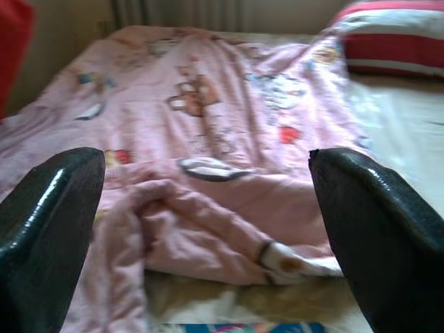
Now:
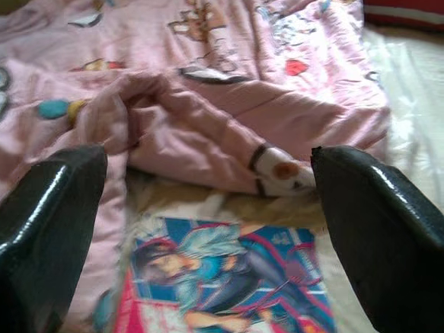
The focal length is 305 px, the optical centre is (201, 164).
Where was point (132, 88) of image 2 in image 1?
[142, 198]
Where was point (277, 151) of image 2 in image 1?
[280, 246]
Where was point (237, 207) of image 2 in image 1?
[250, 300]
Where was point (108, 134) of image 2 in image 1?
[124, 247]
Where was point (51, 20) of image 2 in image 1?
[59, 114]
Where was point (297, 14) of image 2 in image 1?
[285, 75]
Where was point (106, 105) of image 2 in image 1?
[120, 220]
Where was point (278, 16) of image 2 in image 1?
[267, 79]
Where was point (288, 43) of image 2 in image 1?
[279, 108]
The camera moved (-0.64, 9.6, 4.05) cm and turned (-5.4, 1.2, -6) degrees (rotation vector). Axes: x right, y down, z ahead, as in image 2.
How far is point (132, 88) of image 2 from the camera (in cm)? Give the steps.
In image 1: (142, 198)
Lens distortion: small
Corrected for the turn = (142, 198) rotated by (5.4, -1.2, 6) degrees = (134, 163)
Parallax in y = 163 - 88 = 75 px
Pixels from centre = 163 - 164 = -1 px
Depth = (focal length · move down - pixels from centre · move ahead) / parallax = (305 · 9.6 - (-1) · 4.05) / 75 = (2928 - (-4.05)) / 75 = 2932.05 / 75 = 39.1 cm
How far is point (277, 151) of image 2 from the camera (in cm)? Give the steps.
In image 1: (280, 246)
Lens distortion: small
Corrected for the turn = (280, 246) rotated by (5.4, -1.2, 6) degrees = (264, 223)
Parallax in y = 223 - 151 = 72 px
Pixels from centre = 223 - 164 = 59 px
Depth = (focal length · move down - pixels from centre · move ahead) / parallax = (305 · 9.6 - 59 · 4.05) / 72 = (2928 - 238.95) / 72 = 2689.05 / 72 = 37.3 cm
